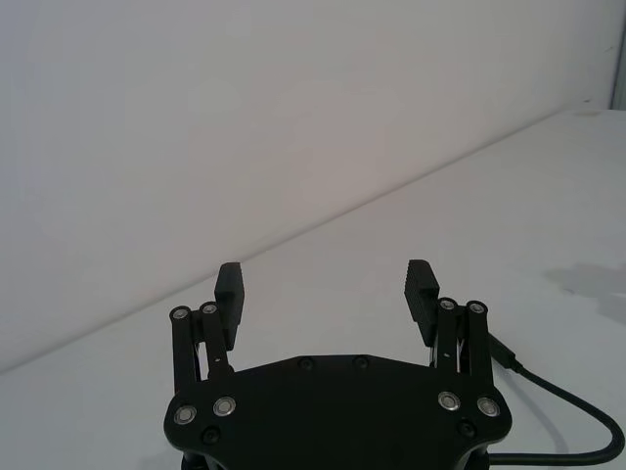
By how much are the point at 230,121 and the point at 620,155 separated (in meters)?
0.548

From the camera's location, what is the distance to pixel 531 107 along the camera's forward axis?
701 mm

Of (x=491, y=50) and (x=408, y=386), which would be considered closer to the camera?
(x=408, y=386)

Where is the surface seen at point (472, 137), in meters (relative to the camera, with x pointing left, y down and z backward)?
(-0.273, -0.168, -0.649)

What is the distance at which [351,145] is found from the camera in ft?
1.679

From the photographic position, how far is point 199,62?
369 mm

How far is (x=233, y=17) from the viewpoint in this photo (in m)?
0.371

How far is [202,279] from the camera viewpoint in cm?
46.1

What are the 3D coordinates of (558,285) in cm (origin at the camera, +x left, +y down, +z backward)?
(-22.4, 4.4, -34.7)

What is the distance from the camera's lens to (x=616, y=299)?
319 mm

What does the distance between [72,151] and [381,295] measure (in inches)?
12.54

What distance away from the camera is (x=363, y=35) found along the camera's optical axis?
1.518 ft

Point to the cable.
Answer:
(558, 393)

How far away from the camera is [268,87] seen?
0.418 m

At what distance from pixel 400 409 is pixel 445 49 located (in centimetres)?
57.1

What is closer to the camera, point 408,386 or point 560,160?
point 408,386

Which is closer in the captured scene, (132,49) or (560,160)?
(132,49)

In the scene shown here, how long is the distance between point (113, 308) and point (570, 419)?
41.6 centimetres
